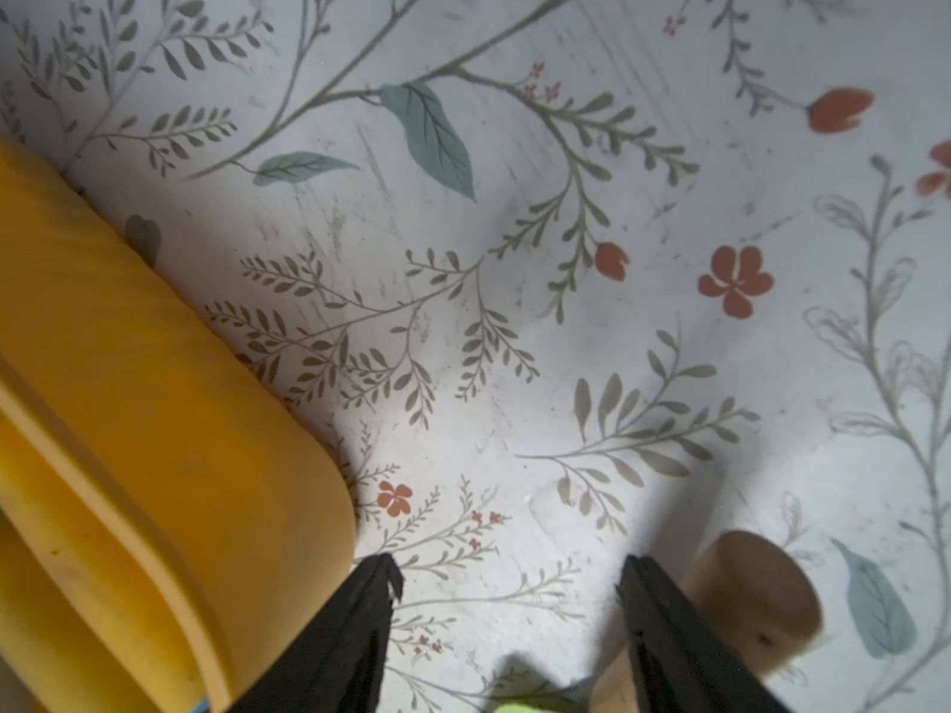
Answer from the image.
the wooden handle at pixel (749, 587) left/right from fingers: 4.9 centimeters to the right
